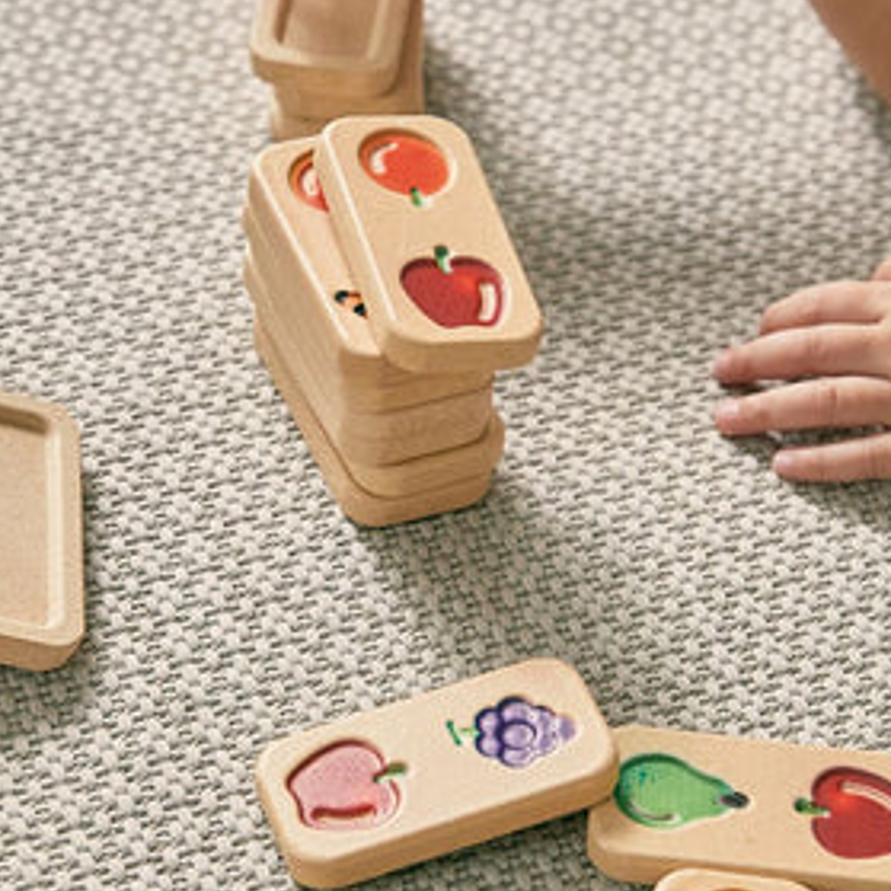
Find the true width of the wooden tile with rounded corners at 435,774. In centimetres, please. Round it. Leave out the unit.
3
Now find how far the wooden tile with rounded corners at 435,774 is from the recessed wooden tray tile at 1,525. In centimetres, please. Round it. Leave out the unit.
12
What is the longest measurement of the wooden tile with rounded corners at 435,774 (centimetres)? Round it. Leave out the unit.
8
